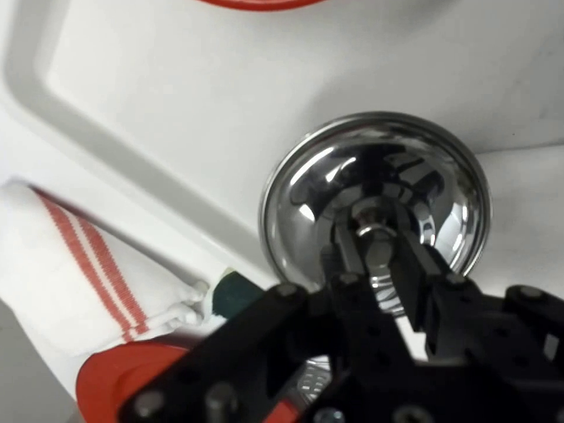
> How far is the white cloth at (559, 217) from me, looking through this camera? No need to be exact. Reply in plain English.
The distance between the lens and the white cloth at (559, 217) is 20 cm.
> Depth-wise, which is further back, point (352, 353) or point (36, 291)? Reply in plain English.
Of point (352, 353) and point (36, 291), the one farther from the camera is point (36, 291).
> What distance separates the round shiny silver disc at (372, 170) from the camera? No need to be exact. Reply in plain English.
The camera depth at the round shiny silver disc at (372, 170) is 17 cm.
